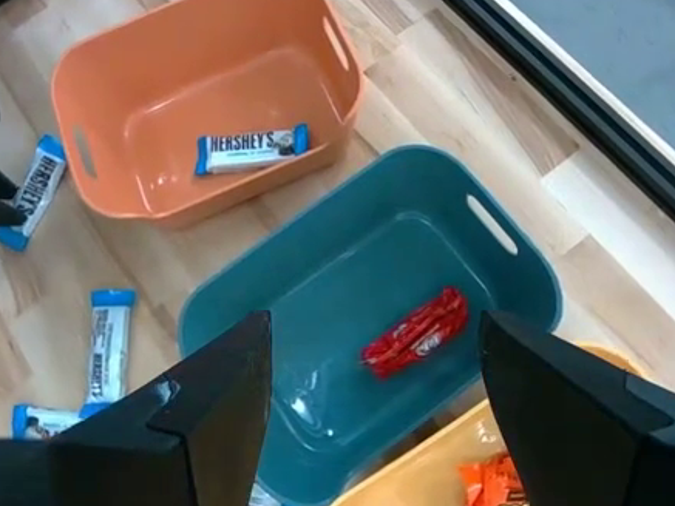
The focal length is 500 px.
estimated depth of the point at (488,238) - 32.5 centimetres.
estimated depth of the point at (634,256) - 35.8 centimetres.
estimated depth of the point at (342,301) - 36.8 centimetres.
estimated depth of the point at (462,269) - 36.5 centimetres.
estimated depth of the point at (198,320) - 31.2 centimetres.
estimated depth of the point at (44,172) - 41.9 centimetres.
